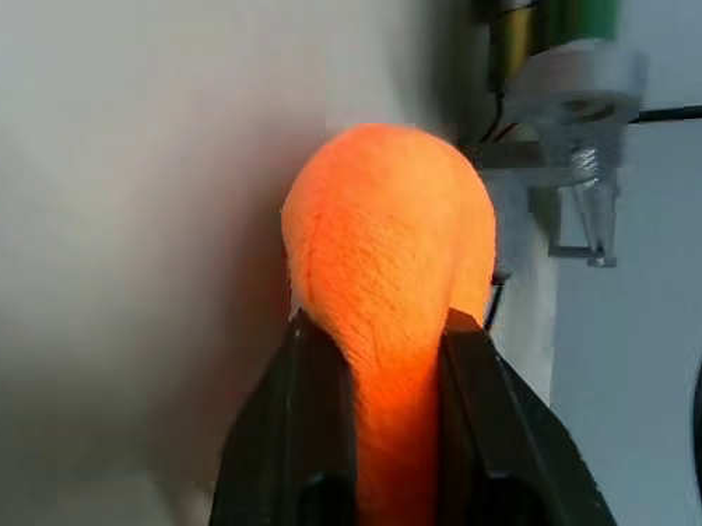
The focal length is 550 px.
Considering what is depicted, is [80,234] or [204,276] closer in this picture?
[80,234]

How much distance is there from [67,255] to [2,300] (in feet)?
0.035

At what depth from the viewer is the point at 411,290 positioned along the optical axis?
74mm

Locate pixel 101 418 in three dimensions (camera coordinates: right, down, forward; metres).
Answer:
(-0.038, 0.024, 0.081)

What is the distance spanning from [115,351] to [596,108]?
0.150 metres

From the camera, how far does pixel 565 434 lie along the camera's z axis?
6.8cm

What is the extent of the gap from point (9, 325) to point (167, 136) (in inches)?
1.51

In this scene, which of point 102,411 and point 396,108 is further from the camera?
point 396,108

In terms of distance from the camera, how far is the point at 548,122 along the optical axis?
17.7 cm

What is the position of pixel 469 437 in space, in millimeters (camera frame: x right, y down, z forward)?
(14, 20, 64)

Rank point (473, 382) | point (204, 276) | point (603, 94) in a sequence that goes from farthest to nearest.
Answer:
point (603, 94) → point (204, 276) → point (473, 382)

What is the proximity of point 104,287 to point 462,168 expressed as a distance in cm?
6.0

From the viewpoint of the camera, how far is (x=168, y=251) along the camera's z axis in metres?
0.091

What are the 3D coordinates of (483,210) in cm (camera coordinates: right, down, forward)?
(2.4, -1.0, 10.3)

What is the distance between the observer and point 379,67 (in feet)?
0.566

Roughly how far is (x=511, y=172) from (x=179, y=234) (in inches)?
6.41

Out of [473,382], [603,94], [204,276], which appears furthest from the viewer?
[603,94]

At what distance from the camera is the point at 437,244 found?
0.078m

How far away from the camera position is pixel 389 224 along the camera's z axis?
0.076 m

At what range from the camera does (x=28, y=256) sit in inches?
2.81

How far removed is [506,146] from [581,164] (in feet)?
0.096

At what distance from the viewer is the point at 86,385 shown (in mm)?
79

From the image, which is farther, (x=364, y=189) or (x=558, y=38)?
(x=558, y=38)
